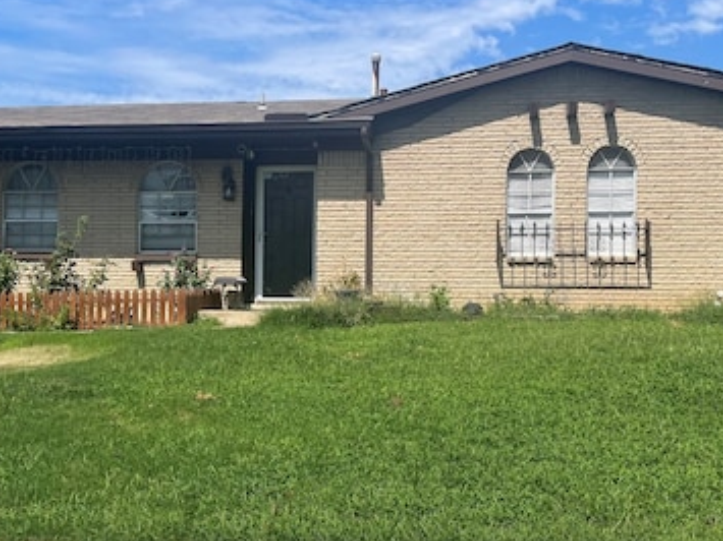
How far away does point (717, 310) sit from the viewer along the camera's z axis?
1271 cm

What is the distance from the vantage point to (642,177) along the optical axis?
548 inches

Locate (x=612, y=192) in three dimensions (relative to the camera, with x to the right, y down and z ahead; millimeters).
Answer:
(3766, -1184, 14014)

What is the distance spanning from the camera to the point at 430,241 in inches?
558

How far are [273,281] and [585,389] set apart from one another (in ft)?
28.4

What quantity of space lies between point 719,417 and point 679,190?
8210 mm

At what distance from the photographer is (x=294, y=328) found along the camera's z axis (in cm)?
1127

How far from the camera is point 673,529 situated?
447cm

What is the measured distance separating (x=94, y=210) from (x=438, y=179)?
583 centimetres

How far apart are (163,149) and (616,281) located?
7532 mm

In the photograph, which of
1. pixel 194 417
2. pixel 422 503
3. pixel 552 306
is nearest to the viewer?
pixel 422 503

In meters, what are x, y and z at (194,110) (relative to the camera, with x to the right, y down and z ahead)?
(-3.13, -2.99, 16.40)

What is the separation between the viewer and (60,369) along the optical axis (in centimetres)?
841

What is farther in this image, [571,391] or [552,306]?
[552,306]

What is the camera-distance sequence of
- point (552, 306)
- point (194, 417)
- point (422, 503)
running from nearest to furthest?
point (422, 503) < point (194, 417) < point (552, 306)

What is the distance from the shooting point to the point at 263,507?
15.4 feet

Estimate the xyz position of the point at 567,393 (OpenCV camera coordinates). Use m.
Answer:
(1.54, 0.93, 6.87)

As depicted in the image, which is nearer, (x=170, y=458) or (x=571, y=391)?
(x=170, y=458)

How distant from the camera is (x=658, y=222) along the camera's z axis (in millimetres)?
13859

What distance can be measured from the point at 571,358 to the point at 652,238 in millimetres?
6380

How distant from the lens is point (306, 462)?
538 cm

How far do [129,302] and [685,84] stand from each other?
873 centimetres
